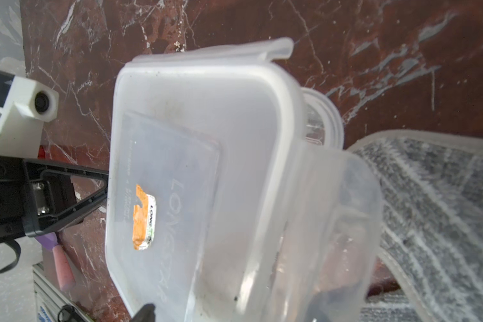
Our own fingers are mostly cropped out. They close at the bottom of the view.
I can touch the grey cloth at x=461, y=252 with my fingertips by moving 122 mm right, 10 mm up and 27 mm forward.
